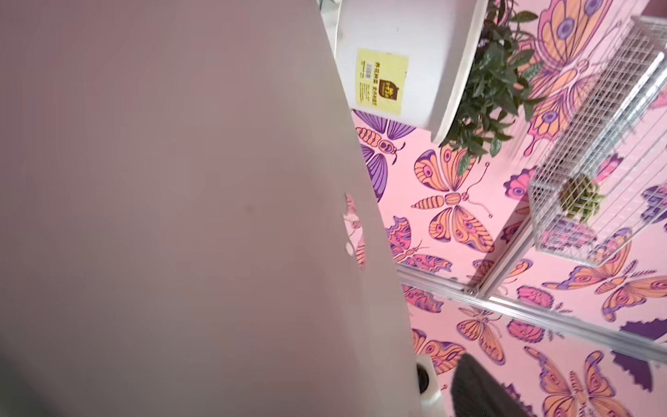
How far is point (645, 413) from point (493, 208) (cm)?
56.7cm
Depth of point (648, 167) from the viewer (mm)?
511mm
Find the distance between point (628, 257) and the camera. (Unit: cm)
65.1cm
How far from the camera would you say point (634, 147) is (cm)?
49.3cm
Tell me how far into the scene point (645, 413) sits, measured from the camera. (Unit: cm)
71.7cm
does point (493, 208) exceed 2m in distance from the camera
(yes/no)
no
